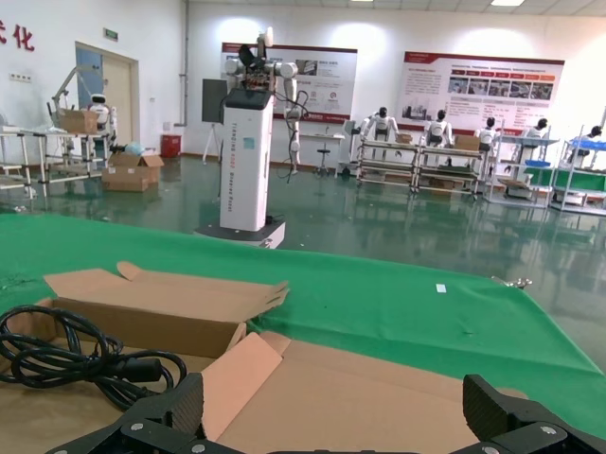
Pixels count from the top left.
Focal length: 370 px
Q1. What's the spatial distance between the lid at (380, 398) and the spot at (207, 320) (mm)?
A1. 215

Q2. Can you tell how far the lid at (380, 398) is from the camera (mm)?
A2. 392

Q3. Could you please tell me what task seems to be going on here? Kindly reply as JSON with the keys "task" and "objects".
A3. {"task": "possibly packing a cable into a cardboard box or unpacking it", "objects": ["black cable", "open cardboard box"]}

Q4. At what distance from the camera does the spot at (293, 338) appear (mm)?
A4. 508

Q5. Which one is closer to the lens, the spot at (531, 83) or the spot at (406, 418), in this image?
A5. spot at (406, 418)

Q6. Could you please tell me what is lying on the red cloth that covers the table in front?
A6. The cloth on the table is actually green, and an open cardboard box with a black cable is on it.

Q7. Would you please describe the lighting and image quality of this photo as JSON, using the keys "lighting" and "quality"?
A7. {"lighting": "bright indoor lighting with glare on the wall and reflections on the floor", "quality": "main objects are recognisable, but fine detail is soft in the background"}

